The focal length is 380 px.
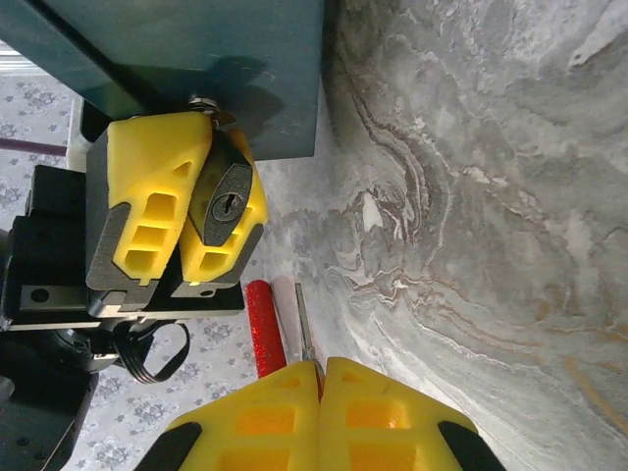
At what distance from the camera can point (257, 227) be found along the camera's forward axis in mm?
155

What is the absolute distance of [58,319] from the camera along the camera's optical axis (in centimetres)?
15.2

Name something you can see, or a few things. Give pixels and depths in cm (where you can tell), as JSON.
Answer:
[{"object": "red glittery rod", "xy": [266, 329], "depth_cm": 52.3}, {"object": "padlock", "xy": [225, 201], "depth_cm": 12.6}, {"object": "key", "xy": [304, 324]}]

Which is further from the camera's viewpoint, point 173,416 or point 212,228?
point 173,416

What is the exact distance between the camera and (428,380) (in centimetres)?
14.3

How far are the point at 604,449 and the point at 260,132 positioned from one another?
0.489 ft

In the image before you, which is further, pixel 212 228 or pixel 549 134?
pixel 212 228

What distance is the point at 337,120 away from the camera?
203 mm

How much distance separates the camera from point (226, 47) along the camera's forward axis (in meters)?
0.099

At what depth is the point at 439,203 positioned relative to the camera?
121mm

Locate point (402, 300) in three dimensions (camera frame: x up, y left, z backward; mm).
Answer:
(-26, -35, -155)

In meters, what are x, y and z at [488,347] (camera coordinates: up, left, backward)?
(-0.031, -0.048, -0.106)

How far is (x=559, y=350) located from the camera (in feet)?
0.271

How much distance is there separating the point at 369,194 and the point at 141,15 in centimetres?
11.4

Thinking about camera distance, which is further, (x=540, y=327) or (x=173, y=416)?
(x=173, y=416)

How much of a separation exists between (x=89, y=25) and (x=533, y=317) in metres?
0.123

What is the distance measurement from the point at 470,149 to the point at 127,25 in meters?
0.090

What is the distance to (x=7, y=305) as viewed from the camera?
0.464 feet
